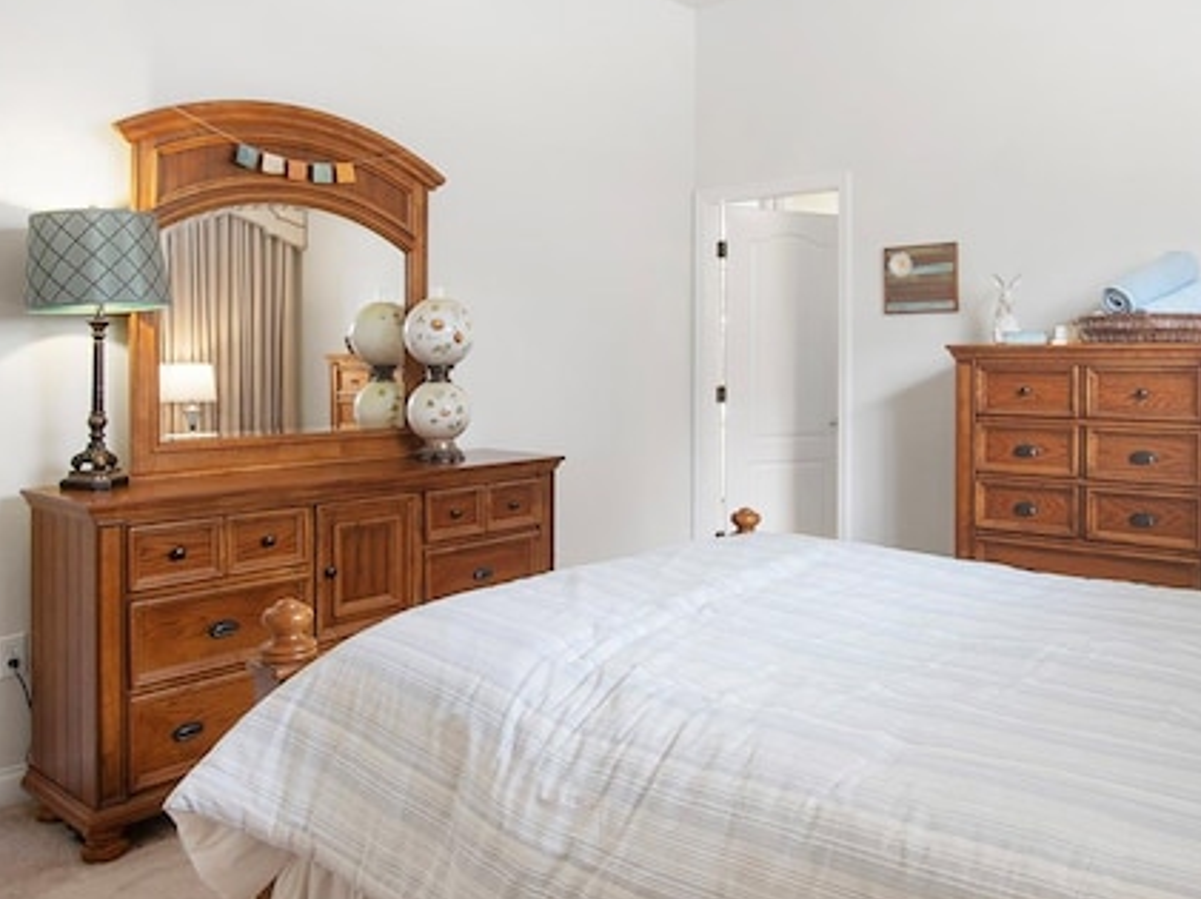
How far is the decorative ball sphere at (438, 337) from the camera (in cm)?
351.6
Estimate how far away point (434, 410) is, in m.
3.500
